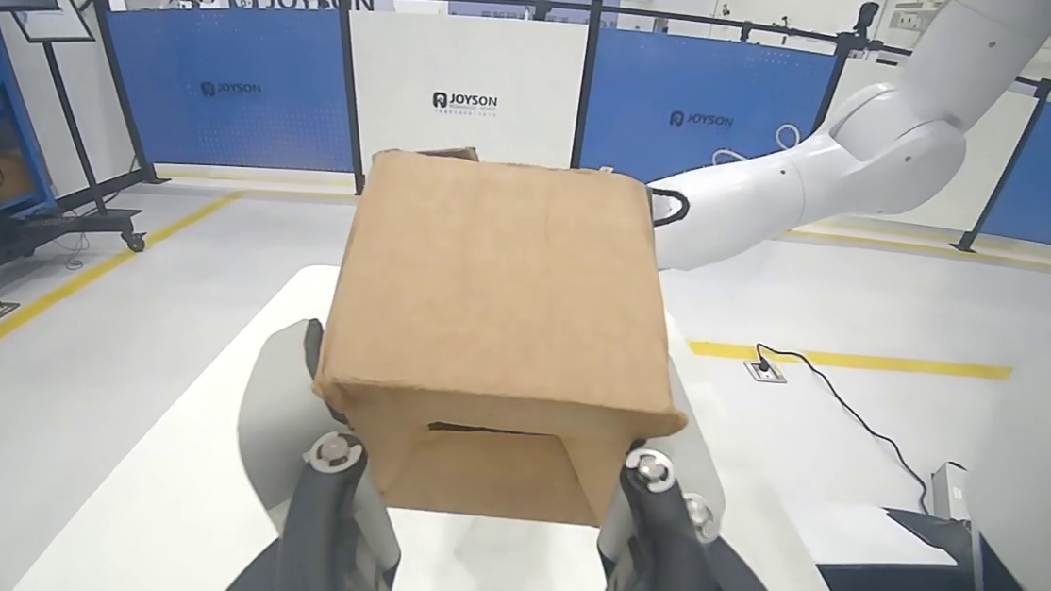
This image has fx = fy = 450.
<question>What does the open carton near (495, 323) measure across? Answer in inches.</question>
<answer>3.0 inches</answer>
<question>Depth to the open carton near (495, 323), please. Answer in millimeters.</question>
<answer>103 millimeters</answer>
